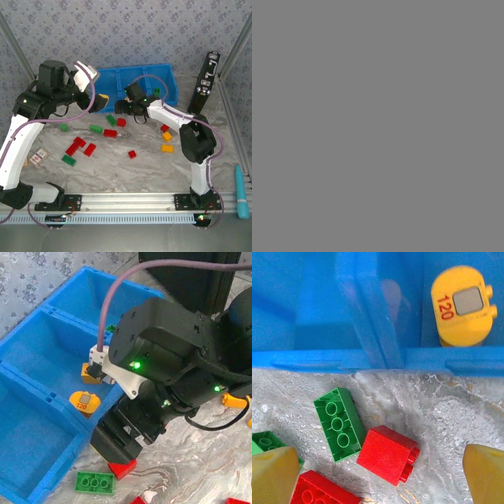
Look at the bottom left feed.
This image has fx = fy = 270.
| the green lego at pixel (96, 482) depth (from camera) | 45.6 centimeters |
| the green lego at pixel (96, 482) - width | 3.4 centimeters |
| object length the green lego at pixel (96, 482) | 6.6 centimeters |
